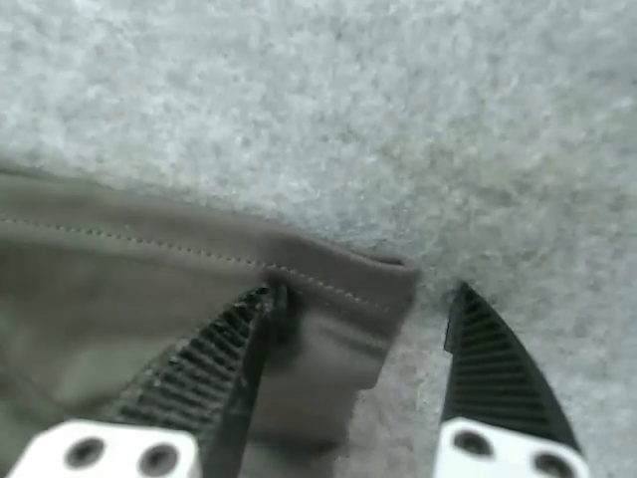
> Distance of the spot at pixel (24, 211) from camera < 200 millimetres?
yes
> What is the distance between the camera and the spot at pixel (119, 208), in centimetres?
Somewhere near 11.2 centimetres.
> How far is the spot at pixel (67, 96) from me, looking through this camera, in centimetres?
I'd say 10.1 centimetres.
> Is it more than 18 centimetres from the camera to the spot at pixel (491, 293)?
no
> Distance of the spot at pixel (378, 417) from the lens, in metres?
I'd say 0.139 metres.
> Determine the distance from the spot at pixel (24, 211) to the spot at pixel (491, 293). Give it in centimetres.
approx 12.0 centimetres
